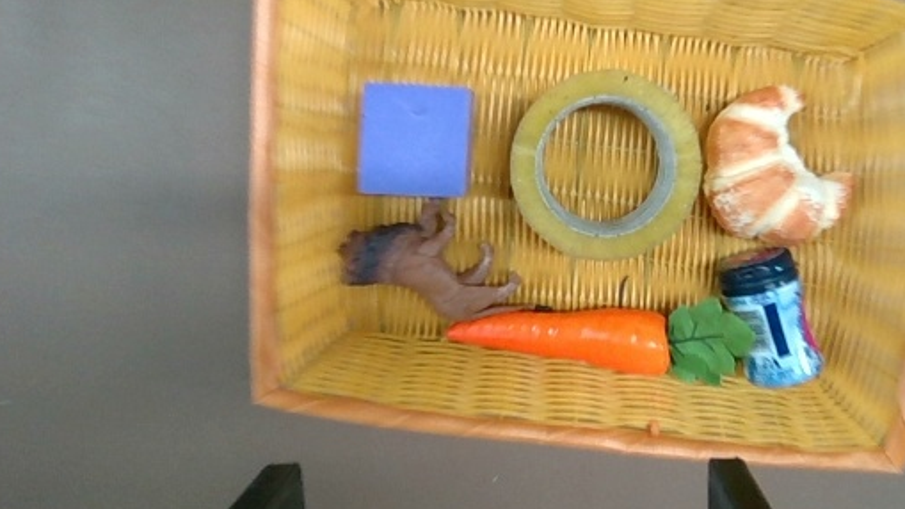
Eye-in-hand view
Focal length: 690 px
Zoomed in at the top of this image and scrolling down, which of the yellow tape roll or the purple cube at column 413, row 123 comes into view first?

The purple cube

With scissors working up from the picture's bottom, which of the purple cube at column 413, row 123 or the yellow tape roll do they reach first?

The yellow tape roll

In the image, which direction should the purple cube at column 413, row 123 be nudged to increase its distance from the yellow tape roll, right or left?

Left

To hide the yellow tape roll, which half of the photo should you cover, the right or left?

Right

